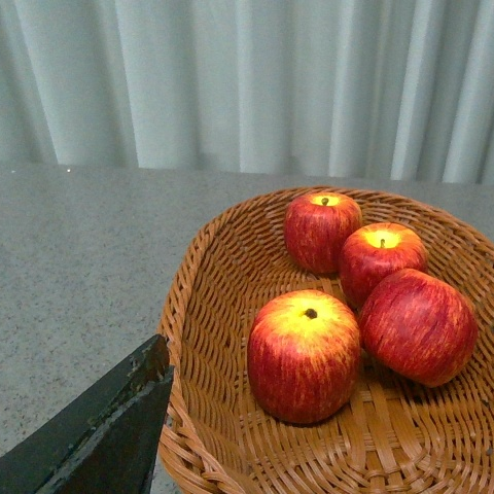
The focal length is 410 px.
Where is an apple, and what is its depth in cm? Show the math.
Pixel: (304, 340)
Edges: (303, 290), (303, 423)
Size in pixels = 423 - 290 = 133 px
Real size ~ 7.6 cm
Distance = focal length * real size / size in pixels = 410 * 7.6 / 133 = 23.4 cm
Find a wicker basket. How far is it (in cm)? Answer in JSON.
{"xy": [404, 436], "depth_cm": 23.5}
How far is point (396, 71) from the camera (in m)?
0.603
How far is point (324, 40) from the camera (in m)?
0.587
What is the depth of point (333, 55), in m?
0.583
